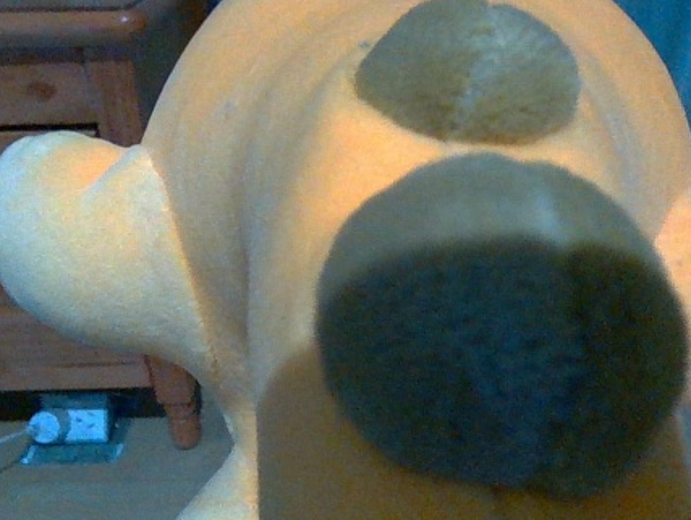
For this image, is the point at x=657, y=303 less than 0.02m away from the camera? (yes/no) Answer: no
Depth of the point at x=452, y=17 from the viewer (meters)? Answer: Roughly 0.062m from the viewpoint.
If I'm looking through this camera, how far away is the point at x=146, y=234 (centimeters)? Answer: Roughly 11.2cm from the viewpoint.
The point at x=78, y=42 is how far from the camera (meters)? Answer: That's 0.508m.
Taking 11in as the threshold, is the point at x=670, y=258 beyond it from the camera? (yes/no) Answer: no
